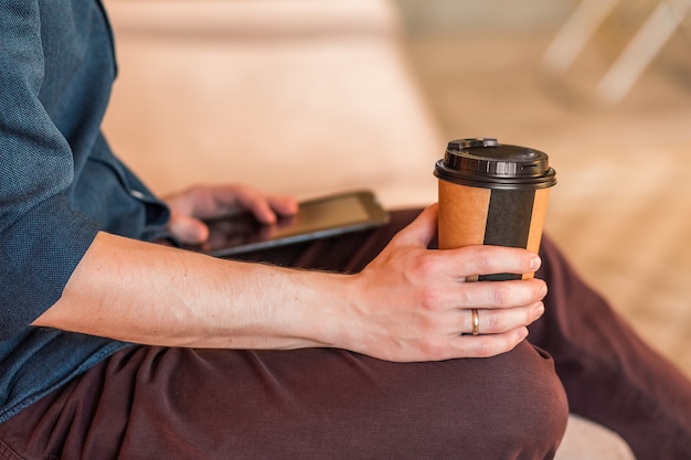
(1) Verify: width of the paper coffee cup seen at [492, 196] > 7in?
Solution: No.
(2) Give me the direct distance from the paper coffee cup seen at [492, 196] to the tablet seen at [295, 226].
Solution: 15in.
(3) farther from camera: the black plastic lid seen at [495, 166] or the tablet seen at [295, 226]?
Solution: The tablet.
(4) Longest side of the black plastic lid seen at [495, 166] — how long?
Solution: 3in.
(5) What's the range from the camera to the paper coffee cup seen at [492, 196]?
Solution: 38in.
